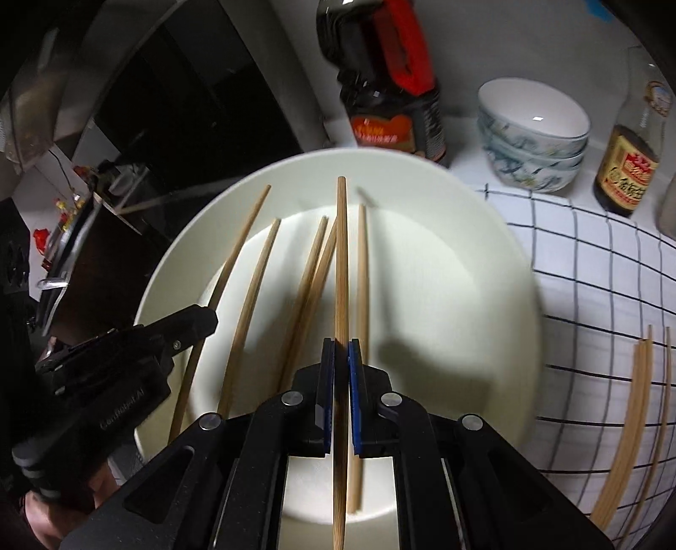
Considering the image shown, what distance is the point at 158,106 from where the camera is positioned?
9.46 inches

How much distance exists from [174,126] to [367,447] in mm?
444

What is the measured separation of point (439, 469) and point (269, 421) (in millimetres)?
48

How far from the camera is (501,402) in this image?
10.7 centimetres

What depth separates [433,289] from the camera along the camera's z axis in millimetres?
174

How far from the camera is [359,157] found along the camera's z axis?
0.184 m

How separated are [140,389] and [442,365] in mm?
162

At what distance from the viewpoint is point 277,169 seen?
0.207 metres

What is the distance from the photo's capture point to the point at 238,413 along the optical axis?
0.172 m

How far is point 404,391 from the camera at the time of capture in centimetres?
15.0

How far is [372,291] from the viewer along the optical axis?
187 mm

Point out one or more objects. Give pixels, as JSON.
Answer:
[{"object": "black grid", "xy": [592, 305]}]

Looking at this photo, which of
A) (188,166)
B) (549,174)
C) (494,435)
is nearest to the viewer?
(494,435)

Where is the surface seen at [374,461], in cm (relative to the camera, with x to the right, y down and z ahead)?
(2.2, 10.7, 13.4)

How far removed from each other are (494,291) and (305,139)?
0.916 feet

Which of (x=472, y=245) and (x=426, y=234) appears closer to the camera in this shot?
(x=472, y=245)

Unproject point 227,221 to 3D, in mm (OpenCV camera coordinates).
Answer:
(-109, -65, 230)

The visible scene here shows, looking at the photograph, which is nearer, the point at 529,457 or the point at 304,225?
the point at 529,457
